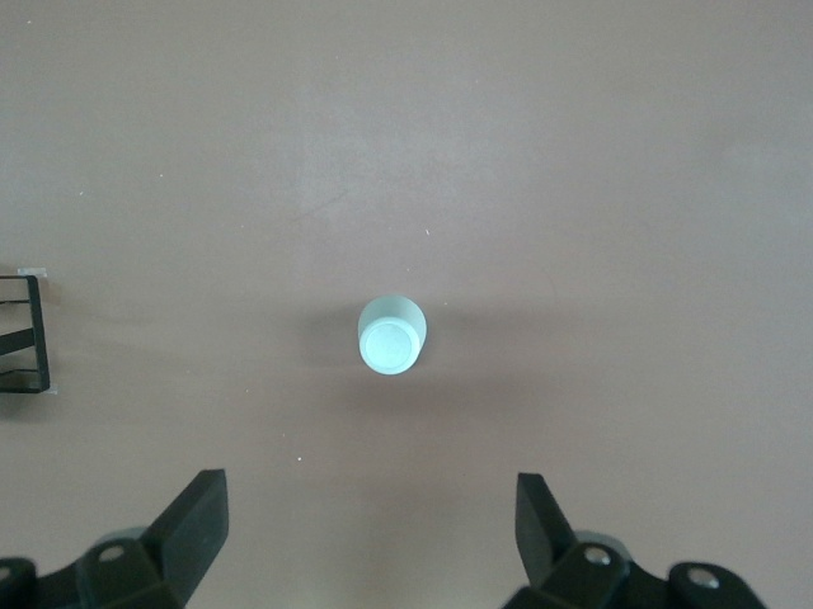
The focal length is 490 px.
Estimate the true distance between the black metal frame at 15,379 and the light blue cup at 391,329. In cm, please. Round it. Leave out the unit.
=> 44
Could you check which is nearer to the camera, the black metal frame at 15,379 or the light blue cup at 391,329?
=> light blue cup
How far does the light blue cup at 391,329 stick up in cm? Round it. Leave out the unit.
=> 9
